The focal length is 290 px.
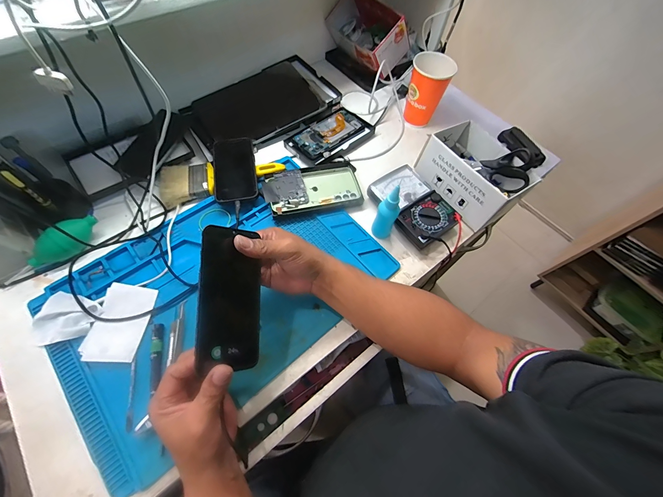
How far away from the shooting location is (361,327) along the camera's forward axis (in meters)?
0.42

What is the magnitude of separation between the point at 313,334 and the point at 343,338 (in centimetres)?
4.6

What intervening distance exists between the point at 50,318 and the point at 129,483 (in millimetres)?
252

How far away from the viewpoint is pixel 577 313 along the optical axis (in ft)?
3.88

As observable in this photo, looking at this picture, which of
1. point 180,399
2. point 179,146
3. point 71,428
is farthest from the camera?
point 179,146

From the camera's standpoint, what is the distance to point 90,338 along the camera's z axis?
15.85 inches

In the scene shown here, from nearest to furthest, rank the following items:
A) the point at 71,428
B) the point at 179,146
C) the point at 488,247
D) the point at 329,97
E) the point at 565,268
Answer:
the point at 71,428, the point at 179,146, the point at 329,97, the point at 565,268, the point at 488,247

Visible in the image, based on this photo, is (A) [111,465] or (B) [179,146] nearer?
(A) [111,465]

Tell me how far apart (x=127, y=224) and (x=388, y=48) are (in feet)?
2.13

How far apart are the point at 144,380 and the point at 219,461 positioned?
15.4 centimetres

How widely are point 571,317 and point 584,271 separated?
0.22 m

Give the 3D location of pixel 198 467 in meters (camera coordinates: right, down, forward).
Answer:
(-0.138, 0.227, 0.299)

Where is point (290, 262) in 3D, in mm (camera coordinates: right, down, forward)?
(-53, 17, 367)

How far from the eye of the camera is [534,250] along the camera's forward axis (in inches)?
54.24

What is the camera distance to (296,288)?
0.40m

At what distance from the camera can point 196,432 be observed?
29.2 centimetres

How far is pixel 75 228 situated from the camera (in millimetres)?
445

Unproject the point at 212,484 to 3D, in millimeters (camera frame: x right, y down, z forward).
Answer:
(-128, 254, 310)

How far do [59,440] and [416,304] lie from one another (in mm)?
477

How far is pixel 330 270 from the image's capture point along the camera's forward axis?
0.40 meters

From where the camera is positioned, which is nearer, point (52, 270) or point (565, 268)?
point (52, 270)

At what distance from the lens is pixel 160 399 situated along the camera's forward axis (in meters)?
0.31

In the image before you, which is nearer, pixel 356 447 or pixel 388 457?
pixel 388 457
